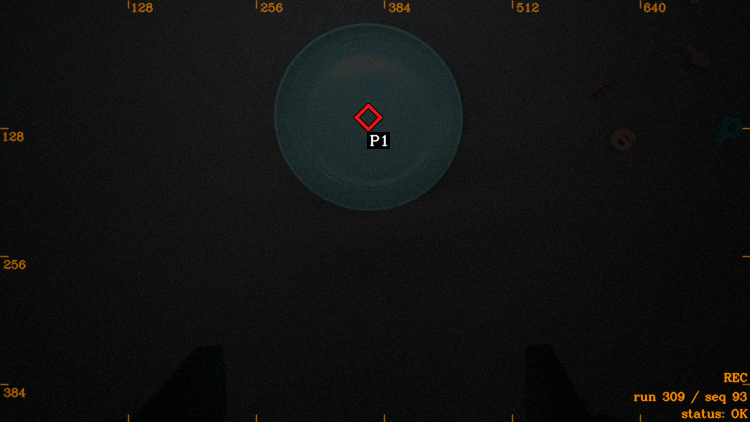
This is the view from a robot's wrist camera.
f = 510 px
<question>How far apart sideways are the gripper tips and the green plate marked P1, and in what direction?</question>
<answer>I need to move sideways to line up with the green plate marked P1, and the move is 3.4 centimeters left.</answer>
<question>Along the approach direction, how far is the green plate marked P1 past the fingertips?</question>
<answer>Looking down the gripper's axis, the fingertips are behind the green plate marked P1 by 39.6 centimeters.</answer>
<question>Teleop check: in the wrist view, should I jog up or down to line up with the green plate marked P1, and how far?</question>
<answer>To line the gripper up with the green plate marked P1 in its own frame, it must move 7.7 centimeters up.</answer>
